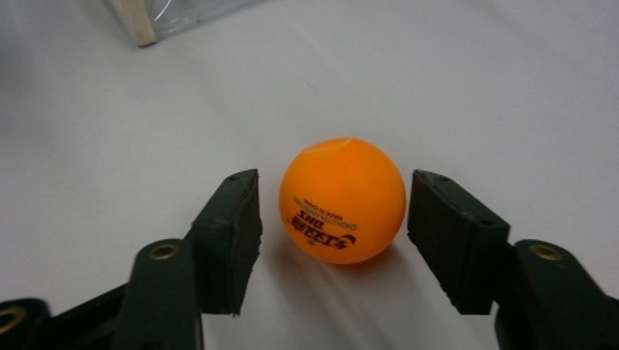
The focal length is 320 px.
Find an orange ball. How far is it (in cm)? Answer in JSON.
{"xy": [342, 193], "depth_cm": 7.5}
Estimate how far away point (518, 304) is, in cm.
6.1
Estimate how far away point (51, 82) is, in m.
0.155
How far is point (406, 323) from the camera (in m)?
0.104
